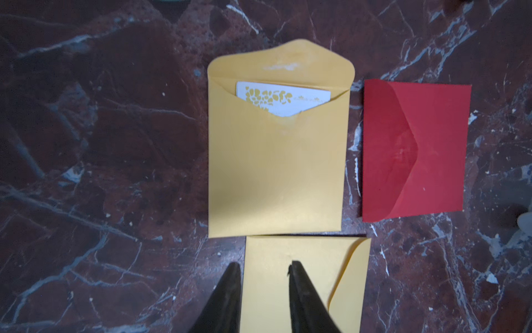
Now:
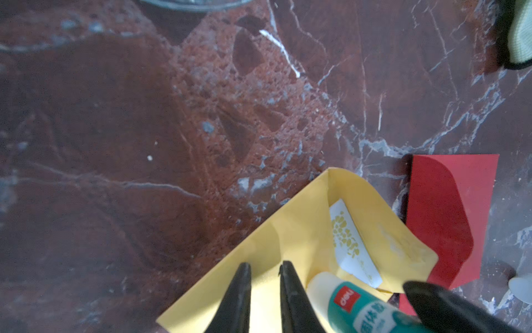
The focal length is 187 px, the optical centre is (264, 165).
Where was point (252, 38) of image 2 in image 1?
[221, 11]
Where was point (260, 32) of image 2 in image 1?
[227, 6]
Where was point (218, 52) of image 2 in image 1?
[200, 24]
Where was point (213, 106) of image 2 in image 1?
[199, 59]
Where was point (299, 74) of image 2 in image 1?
[258, 31]
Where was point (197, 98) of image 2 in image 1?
[189, 55]
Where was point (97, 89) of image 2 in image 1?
[133, 54]
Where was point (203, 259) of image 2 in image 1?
[201, 162]
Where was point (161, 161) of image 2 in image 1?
[170, 96]
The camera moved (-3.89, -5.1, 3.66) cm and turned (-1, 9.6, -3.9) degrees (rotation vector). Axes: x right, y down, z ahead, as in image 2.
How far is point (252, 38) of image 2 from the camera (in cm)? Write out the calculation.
Same point in image 1: (221, 11)
Lens distortion: small, but non-square pixels can throw off triangulation
Depth by eye ~ 8.7 cm
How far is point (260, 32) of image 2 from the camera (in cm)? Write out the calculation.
Same point in image 1: (227, 6)
Lens distortion: small, but non-square pixels can throw off triangulation
Depth by eye ~ 8.8 cm
